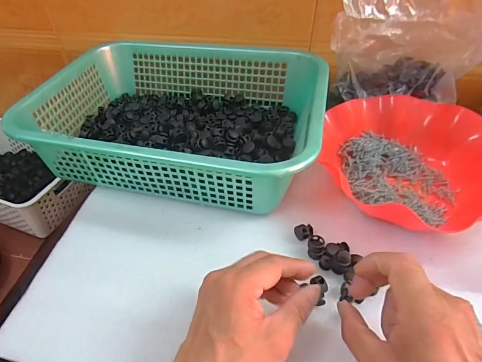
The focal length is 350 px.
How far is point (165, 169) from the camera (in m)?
0.459
